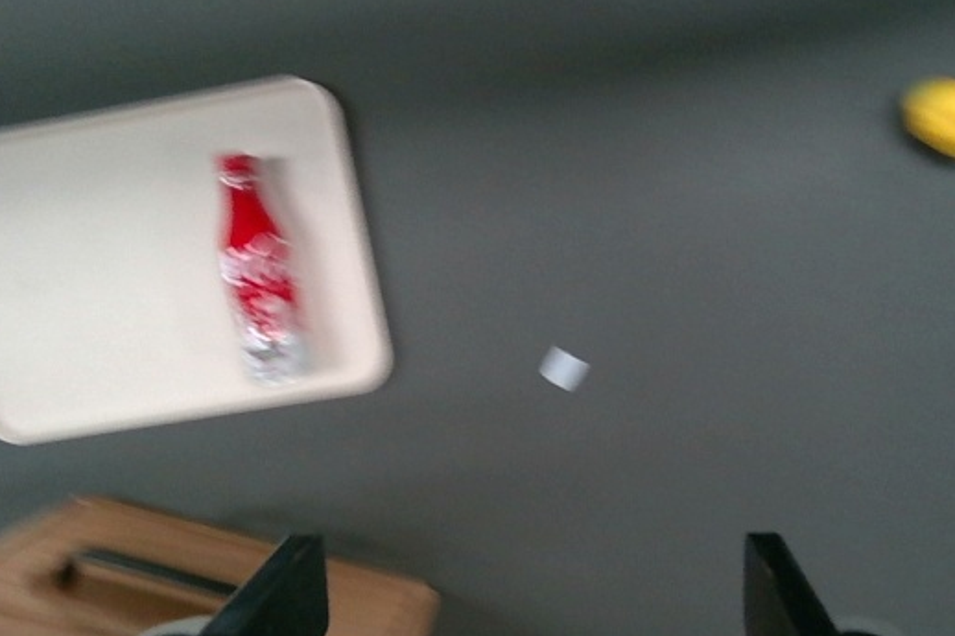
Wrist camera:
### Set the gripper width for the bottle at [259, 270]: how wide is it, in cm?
5.4 cm

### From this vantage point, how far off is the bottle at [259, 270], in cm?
57.1 cm

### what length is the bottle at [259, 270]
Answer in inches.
7.3 in

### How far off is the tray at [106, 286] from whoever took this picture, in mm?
624 mm

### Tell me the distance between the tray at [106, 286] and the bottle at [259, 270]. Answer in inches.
6.7 in

